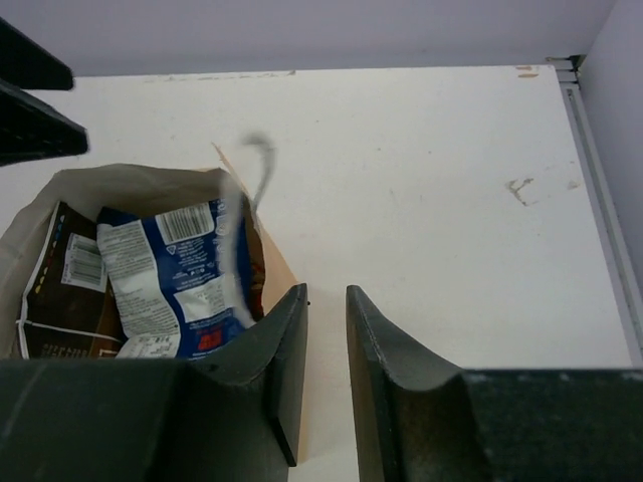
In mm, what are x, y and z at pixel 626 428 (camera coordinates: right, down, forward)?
(23, 14, 30)

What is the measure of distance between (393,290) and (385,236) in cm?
7.9

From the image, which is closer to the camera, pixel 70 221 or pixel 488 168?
pixel 70 221

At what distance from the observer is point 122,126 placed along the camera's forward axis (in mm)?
684

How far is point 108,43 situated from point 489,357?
82.8cm

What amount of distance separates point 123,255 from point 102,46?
2.106ft

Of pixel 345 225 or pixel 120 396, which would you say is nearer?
pixel 120 396

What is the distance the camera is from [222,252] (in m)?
0.29

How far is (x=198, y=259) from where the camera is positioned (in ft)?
0.98

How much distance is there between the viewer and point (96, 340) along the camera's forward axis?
0.975 ft

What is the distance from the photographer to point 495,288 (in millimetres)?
485

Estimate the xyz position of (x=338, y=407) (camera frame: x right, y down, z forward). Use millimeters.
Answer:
(9, 178, 438)

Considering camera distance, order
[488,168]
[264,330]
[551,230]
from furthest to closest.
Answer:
1. [488,168]
2. [551,230]
3. [264,330]

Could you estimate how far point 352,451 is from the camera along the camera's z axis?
6.2cm

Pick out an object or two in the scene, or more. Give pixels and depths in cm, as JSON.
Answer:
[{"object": "handle", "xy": [266, 175], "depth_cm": 60.2}]

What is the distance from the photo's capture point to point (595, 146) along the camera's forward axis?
58.5cm

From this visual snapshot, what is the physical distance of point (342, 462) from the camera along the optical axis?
16.16 inches

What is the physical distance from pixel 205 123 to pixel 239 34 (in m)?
0.17
